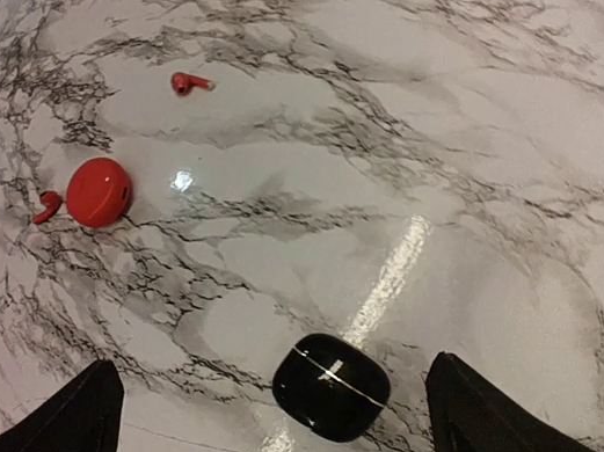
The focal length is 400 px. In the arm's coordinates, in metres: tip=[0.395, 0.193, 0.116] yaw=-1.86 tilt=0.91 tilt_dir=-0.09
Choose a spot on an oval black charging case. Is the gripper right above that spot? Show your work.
Oval black charging case: pixel (326, 383)
Where the gripper would land: (320, 371)
Error right in the image ≈ 0.003 m
Error up in the image ≈ -0.005 m
Image right, in the arm's axes = (cos(yaw), sin(yaw)) = (cos(-1.86), sin(-1.86)) = (-0.285, -0.958)
Image up, in the arm's axes = (-sin(yaw), cos(yaw)) = (0.958, -0.285)
Move = error right × image right + error up × image up = 0.003 × (-0.285, -0.958) + (-0.005) × (0.958, -0.285) = (-0.006, -0.001) m
Target = tip + move = (0.395, 0.193) + (-0.006, -0.001) = (0.389, 0.192) m
Distance to move = √((-0.006)² + (-0.001)²) = 0.006 m
Lined up (within 0.02 m)? 0.006 < 0.02, so yes
